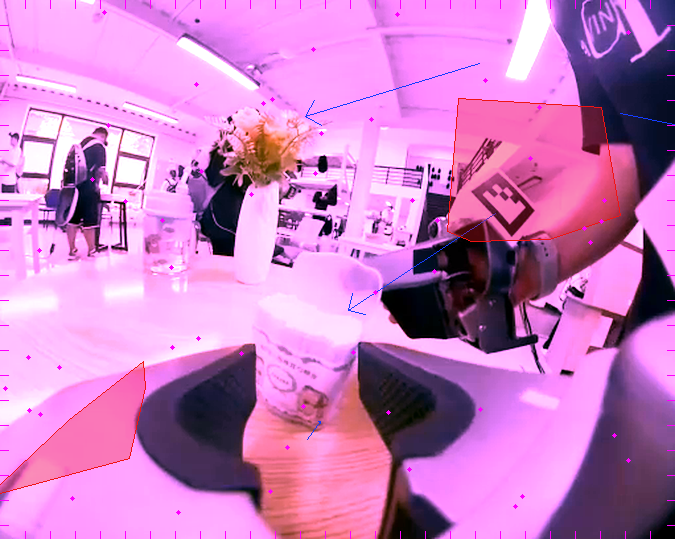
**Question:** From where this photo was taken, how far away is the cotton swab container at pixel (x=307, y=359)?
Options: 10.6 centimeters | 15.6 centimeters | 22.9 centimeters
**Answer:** 10.6 centimeters

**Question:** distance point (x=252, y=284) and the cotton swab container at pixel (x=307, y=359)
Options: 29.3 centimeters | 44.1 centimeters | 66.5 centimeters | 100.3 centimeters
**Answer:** 29.3 centimeters

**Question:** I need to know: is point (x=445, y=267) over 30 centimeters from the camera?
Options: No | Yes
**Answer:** No

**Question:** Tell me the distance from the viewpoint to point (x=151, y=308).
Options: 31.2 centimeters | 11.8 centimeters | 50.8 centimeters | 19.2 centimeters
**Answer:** 19.2 centimeters

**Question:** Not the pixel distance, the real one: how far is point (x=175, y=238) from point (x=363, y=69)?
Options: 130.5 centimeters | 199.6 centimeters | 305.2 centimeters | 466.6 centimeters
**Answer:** 305.2 centimeters

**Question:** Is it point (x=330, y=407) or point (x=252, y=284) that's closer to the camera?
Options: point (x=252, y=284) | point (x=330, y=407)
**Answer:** point (x=330, y=407)

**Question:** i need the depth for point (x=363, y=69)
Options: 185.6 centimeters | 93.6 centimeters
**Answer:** 185.6 centimeters

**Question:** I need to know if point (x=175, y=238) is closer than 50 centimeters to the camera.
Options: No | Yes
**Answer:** Yes

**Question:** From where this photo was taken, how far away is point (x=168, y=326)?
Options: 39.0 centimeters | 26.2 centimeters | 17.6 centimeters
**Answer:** 17.6 centimeters

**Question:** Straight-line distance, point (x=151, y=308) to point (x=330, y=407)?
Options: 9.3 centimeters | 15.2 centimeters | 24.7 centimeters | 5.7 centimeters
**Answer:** 24.7 centimeters

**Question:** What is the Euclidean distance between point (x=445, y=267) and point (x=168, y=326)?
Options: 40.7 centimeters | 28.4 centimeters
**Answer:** 28.4 centimeters

